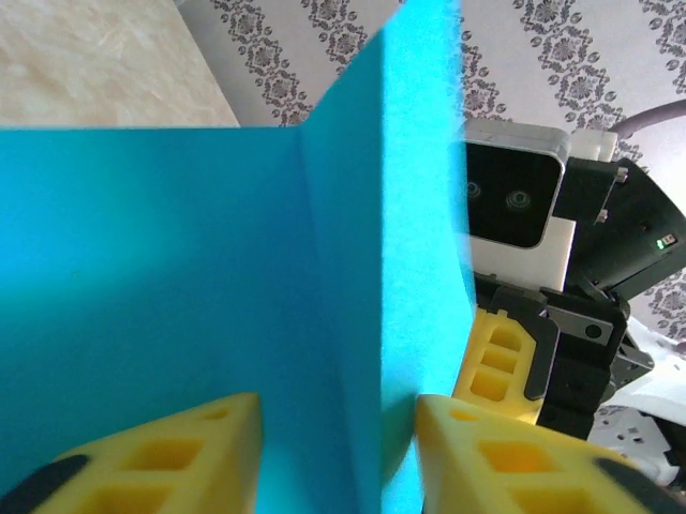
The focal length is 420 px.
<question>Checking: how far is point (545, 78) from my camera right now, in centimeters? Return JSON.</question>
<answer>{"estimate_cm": 60.8}</answer>
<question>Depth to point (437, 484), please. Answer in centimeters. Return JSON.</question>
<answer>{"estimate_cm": 7.7}</answer>
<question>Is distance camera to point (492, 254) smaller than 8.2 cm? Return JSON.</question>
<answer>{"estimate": false}</answer>
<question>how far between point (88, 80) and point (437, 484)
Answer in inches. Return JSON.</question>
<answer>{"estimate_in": 19.2}</answer>
